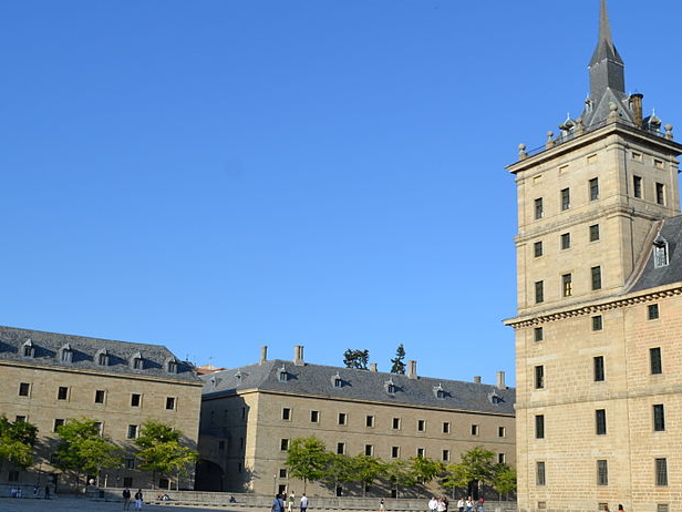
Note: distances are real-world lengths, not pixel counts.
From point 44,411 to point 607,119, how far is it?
1917 inches

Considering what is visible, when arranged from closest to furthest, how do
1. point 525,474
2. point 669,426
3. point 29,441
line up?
point 669,426 < point 525,474 < point 29,441

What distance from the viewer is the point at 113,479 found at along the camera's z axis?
246ft

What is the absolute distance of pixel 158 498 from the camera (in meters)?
61.5

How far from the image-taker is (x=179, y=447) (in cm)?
7583

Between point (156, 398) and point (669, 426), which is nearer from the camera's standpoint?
point (669, 426)

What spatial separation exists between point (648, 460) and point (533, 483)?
30.8ft

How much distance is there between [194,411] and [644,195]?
1715 inches

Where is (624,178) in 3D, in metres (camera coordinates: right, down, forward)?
(17.09, -4.64, 54.72)

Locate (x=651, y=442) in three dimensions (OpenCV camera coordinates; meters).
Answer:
(16.75, 10.04, 49.53)

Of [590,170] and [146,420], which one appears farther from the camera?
[146,420]

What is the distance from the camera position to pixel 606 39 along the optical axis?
61.9m

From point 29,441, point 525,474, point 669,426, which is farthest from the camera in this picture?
point 29,441

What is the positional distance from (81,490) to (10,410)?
836 cm

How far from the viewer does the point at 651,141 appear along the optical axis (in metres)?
56.2

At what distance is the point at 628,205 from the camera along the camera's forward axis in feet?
178

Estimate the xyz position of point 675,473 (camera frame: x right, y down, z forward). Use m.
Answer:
(17.46, 11.32, 47.91)

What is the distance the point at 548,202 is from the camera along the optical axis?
195 ft

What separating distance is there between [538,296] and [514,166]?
30.1 ft

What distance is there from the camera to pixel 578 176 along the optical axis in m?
57.3

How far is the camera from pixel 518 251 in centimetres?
6110

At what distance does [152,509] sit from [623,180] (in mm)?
33987

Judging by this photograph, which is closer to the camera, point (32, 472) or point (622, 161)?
point (622, 161)
